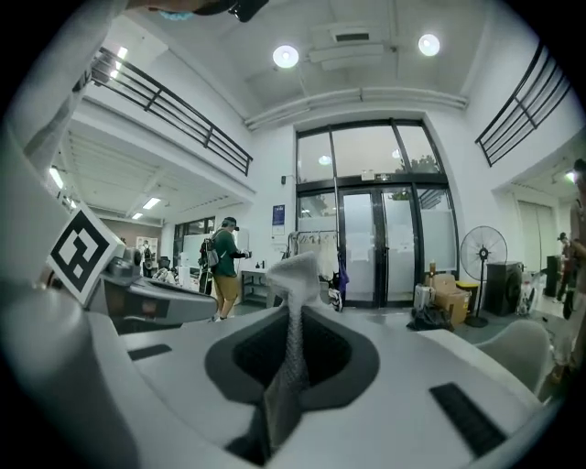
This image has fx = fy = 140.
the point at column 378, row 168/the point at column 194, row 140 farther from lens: The point at column 378, row 168
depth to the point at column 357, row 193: 270 centimetres
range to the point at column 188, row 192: 302 centimetres
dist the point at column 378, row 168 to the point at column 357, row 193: 77 centimetres
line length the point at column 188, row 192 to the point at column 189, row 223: 177 centimetres
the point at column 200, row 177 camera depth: 202 centimetres
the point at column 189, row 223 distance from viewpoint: 430 centimetres
